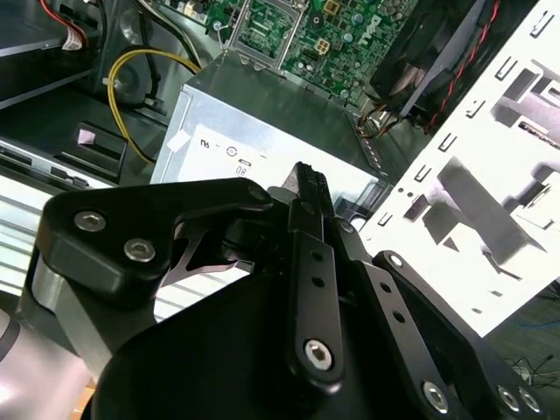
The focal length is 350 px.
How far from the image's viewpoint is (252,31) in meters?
0.307

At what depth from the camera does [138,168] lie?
0.889 ft

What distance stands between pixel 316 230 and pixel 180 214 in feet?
0.142

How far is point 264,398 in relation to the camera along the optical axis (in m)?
0.060

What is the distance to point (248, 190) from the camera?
0.118 m

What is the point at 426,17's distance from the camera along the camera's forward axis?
0.227 metres

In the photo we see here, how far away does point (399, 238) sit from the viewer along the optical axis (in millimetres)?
445

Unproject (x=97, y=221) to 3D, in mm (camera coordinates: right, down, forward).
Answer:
(-40, 3, 76)

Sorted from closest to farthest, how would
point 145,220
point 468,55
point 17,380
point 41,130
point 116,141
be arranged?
point 145,220 → point 468,55 → point 116,141 → point 41,130 → point 17,380

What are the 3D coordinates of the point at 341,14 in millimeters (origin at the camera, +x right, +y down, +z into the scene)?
(54, -168, 298)

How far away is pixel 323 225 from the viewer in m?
0.127

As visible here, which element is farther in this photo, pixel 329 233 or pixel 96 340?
pixel 329 233

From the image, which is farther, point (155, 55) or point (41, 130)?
point (155, 55)

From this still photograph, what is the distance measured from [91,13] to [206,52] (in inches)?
4.19

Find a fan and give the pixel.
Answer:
(437, 52)

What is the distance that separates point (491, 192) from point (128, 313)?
1.410ft

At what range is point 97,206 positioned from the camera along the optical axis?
0.263 ft

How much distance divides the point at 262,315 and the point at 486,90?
6.77 inches
